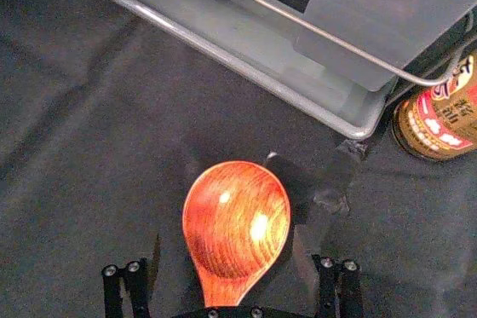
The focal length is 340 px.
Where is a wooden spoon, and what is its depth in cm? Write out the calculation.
Position in the image: (235, 219)
Opposite edges: (219, 163), (256, 282)
Apparent span = √((256 − 219)² + (282 − 163)²) = 125 px
Real span ≈ 7.1 cm
Distance from the camera = focal length × real span / apparent span = 340 × 7.1 / 125 = 19.3 cm
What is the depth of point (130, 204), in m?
0.223
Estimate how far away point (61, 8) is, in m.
0.267
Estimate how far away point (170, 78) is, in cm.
25.0
